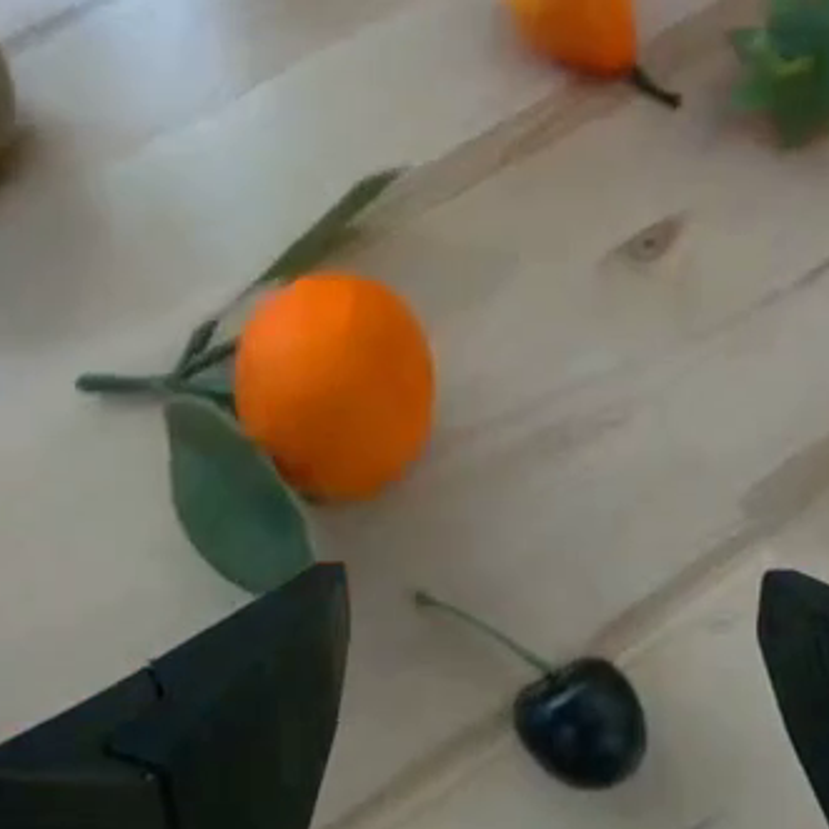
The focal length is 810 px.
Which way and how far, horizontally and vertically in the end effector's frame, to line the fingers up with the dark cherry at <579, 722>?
Right: 8 millimeters, down: 42 millimeters.
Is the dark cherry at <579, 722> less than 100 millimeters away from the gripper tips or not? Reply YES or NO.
YES.
